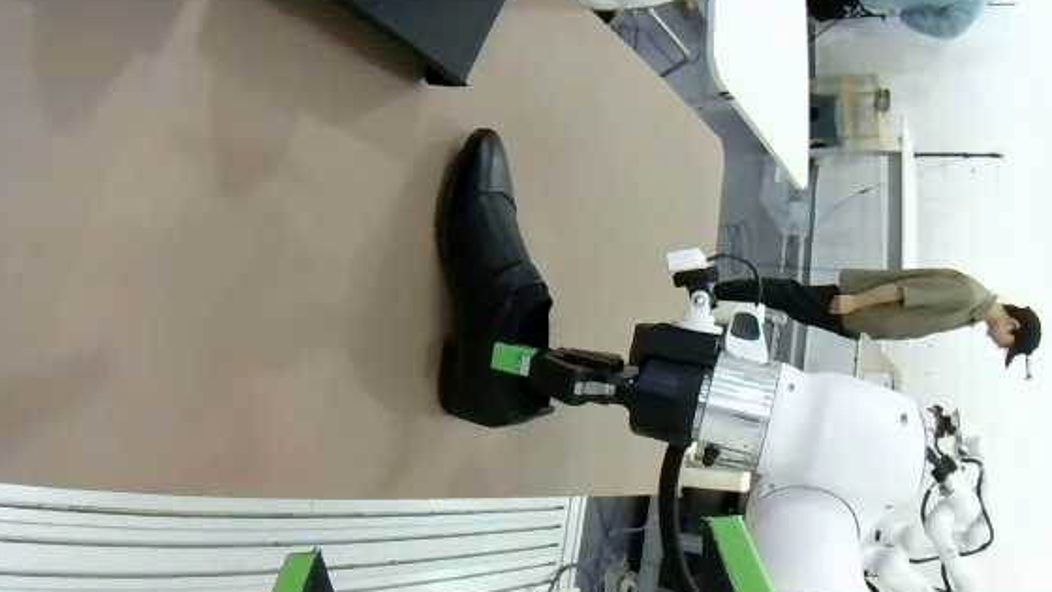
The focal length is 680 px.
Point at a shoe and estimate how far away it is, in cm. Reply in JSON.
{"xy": [500, 299], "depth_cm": 58.4}
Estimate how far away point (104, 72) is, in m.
0.371
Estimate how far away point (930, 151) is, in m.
3.205
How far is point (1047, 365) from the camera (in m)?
2.723
